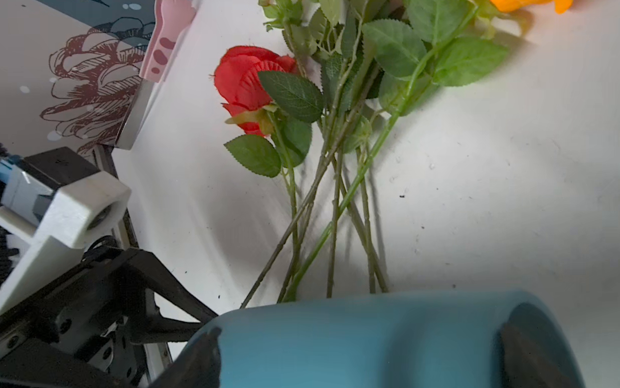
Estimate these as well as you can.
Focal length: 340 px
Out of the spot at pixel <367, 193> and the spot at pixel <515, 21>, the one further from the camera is the spot at pixel <367, 193>.
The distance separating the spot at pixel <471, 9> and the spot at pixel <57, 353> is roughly 29.0cm.
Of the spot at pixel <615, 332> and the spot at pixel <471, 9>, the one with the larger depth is the spot at pixel <471, 9>.
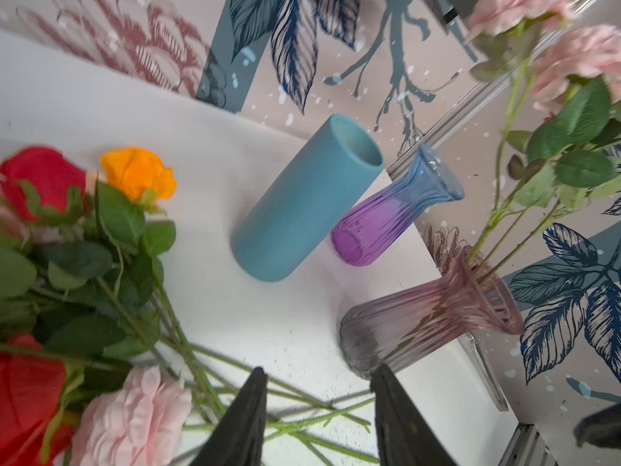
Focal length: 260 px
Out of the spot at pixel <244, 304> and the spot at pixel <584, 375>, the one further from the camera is the spot at pixel <584, 375>.
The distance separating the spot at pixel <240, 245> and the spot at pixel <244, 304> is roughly 7.1cm.
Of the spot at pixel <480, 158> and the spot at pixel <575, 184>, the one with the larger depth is the spot at pixel <480, 158>.
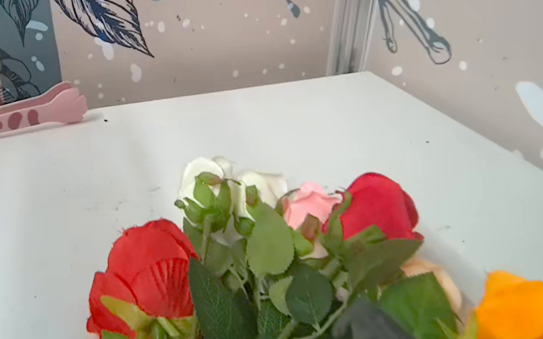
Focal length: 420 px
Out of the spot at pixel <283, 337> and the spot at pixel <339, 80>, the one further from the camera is the spot at pixel <339, 80>.
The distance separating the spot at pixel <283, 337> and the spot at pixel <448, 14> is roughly 45.9cm.
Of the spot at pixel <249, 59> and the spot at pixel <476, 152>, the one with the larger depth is the spot at pixel <249, 59>.
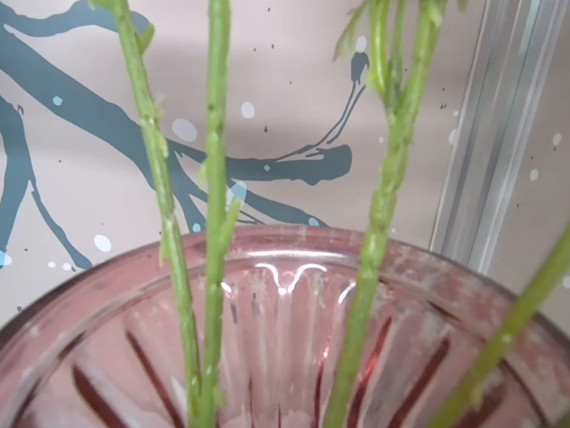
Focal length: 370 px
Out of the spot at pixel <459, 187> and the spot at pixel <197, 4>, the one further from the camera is the spot at pixel <459, 187>.
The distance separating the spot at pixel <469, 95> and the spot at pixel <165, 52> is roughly 24.5cm.
